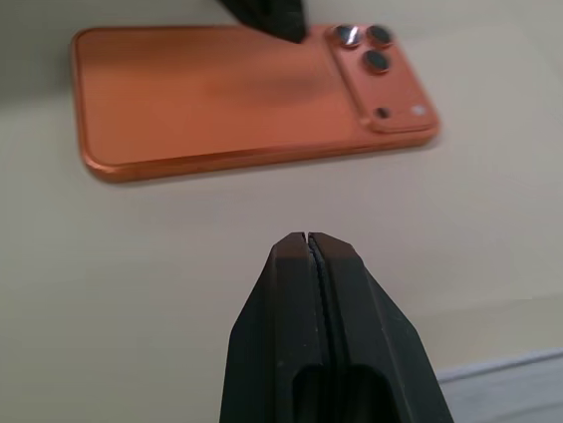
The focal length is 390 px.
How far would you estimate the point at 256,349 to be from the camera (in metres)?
0.062

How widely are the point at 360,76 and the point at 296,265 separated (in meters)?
0.179

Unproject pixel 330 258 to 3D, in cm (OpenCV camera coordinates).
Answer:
(1.0, 0.9, 7.7)

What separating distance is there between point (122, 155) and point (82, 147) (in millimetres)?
18

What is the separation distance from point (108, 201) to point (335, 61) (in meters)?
0.148

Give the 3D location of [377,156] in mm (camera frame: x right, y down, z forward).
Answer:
(52, -30, 214)

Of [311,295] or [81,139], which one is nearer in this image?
[311,295]

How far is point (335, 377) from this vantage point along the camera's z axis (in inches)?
2.31

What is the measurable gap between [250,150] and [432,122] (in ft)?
0.351

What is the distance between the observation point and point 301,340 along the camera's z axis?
0.199ft

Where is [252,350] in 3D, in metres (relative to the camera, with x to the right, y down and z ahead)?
(-0.005, 0.022, 0.062)

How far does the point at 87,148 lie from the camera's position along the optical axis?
16.9cm

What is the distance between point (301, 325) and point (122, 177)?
0.132 meters

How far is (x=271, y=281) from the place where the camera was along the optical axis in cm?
7.3

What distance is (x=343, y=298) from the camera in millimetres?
67

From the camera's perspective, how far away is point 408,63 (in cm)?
24.2

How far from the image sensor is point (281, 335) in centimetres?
6.1

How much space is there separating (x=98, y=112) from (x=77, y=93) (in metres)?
0.015

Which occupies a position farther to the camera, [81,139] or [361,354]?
[81,139]

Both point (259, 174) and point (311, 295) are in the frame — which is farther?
point (259, 174)

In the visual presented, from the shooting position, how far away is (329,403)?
0.061 metres
